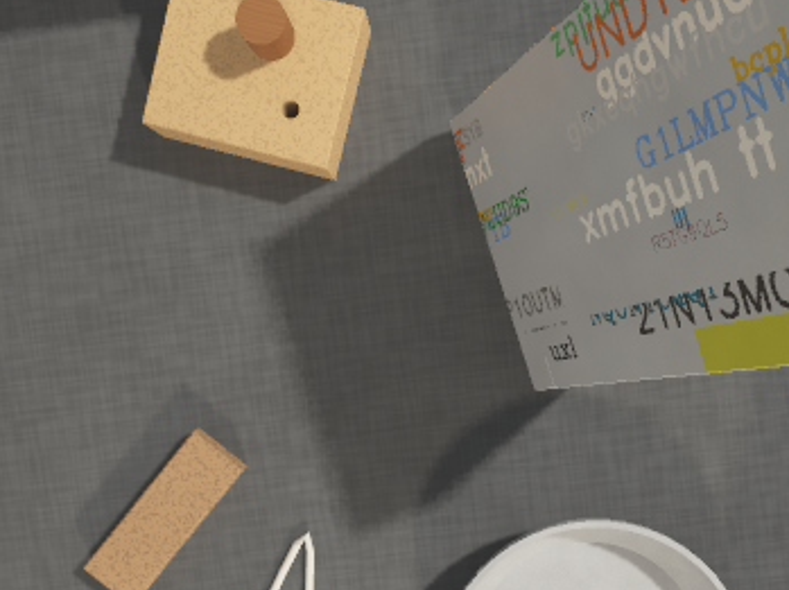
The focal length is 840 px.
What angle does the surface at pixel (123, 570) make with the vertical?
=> Approx. 90°.
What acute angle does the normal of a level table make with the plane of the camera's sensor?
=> Approx. 86°.
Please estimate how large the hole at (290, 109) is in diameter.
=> Approx. 0.7 cm.
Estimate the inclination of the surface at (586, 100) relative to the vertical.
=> Approx. 23°.
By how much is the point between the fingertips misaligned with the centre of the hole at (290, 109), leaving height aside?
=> Approx. 16.8 cm.
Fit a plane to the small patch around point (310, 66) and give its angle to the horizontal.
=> Approx. 0°.
